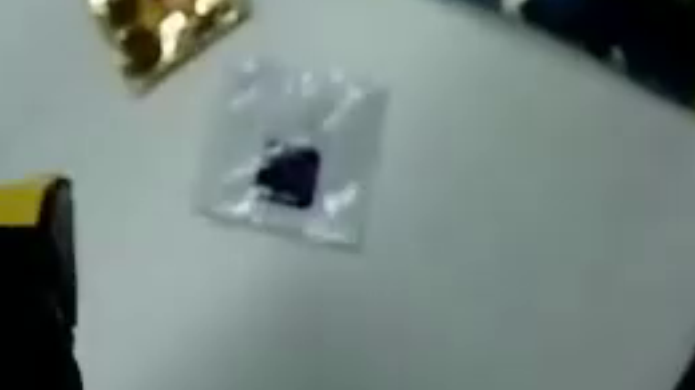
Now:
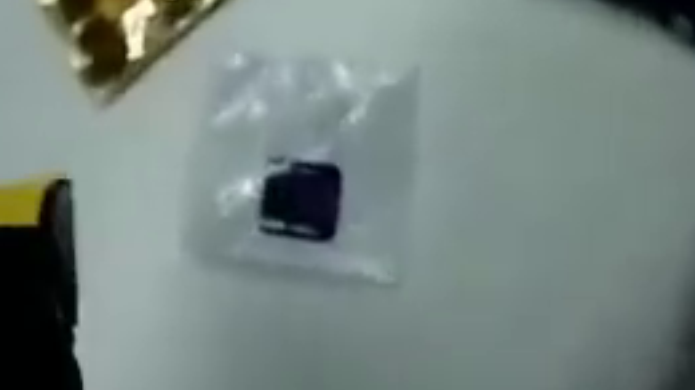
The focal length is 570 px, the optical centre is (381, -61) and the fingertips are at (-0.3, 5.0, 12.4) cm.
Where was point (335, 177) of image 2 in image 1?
[315, 158]
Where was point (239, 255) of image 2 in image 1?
[236, 214]
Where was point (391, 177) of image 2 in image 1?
[361, 162]
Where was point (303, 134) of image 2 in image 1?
[295, 128]
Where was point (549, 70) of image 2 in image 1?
[501, 92]
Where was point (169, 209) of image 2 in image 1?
[183, 179]
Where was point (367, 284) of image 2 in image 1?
[338, 246]
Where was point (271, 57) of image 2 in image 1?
[277, 65]
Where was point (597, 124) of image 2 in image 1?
[538, 138]
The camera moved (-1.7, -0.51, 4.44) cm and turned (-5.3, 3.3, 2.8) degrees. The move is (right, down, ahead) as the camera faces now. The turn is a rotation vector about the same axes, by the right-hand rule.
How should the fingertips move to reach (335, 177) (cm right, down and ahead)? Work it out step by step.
Same point in image 1: (315, 158)
Lens distortion: large, but it has little effect on this depth
With the camera's turn undone = (315, 158) rotated by (5.3, -3.3, -2.8) degrees = (293, 104)
Shift in y = 104 - 177 = -73 px
Pixels from centre = 104 - (-61) = 165 px
Depth = (focal length * move down - pixels from centre * move ahead) / shift = (570 * (-0.51) - 165 * 4.44) / (-73) = (-290.7 - 732.6) / (-73) = -1023.3 / (-73) = 14.0 cm
Right of the camera ≈ -1.2 cm
Down from the camera ≈ 6.3 cm
From the fingertips = (right, down, depth) - fingertips = (-1.2, 6.3, 14.0) - (-0.3, 5.0, 12.4) = (-0.9, 1.3, 1.6) cm
Is that point where the fingertips would close? no
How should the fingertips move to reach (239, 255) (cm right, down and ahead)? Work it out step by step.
Same point in image 1: (236, 214)
Lens distortion: large, but it has little effect on this depth
With the camera's turn undone = (236, 214) rotated by (5.3, -3.3, -2.8) degrees = (219, 163)
Shift in y = 163 - 255 = -92 px
Pixels from centre = 163 - (-61) = 224 px
Depth = (focal length * move down - pixels from centre * move ahead) / shift = (570 * (-0.51) - 224 * 4.44) / (-92) = (-290.7 - 994.56) / (-92) = -1285.26 / (-92) = 14.0 cm
Right of the camera ≈ -4.1 cm
Down from the camera ≈ 9.0 cm
From the fingertips = (right, down, depth) - fingertips = (-4.1, 9.0, 14.0) - (-0.3, 5.0, 12.4) = (-3.8, 4.0, 1.6) cm
Is that point where the fingertips would close? no
